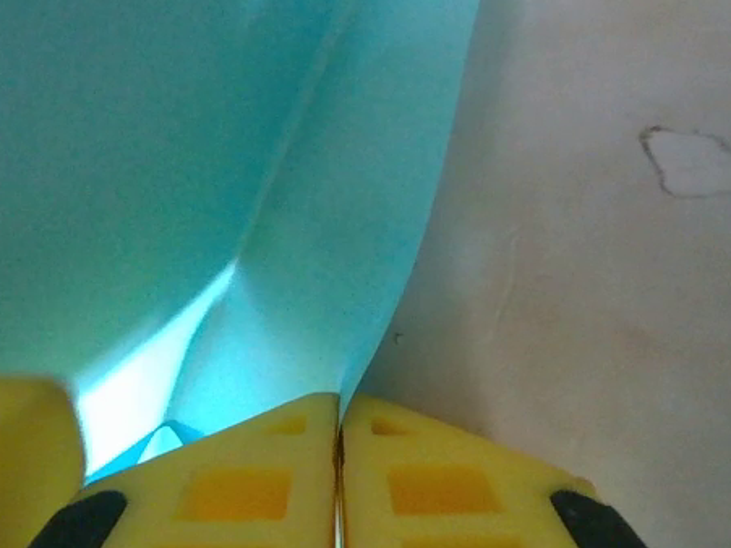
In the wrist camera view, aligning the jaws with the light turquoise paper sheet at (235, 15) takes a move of 1.4 centimeters to the left and 5.6 centimeters up.
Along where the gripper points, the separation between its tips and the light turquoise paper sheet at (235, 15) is 1.7 centimeters.
